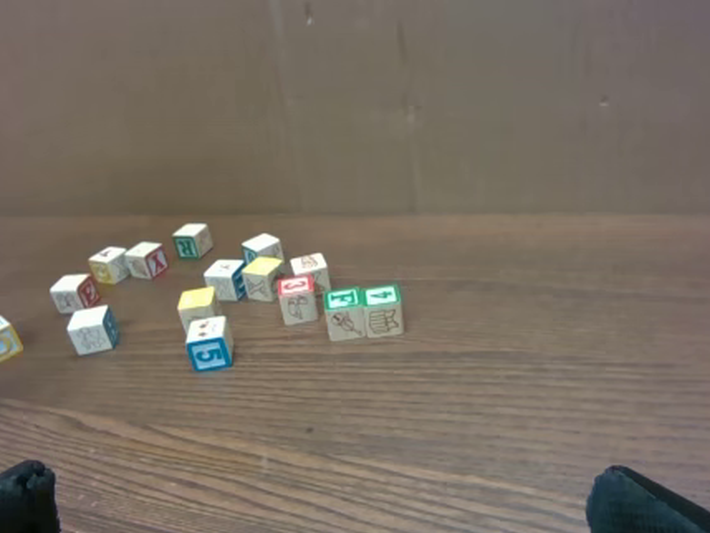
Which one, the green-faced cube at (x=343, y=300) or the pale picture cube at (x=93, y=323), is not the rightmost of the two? the pale picture cube
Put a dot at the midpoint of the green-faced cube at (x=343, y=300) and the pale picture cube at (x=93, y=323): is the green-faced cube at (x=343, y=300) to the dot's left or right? right
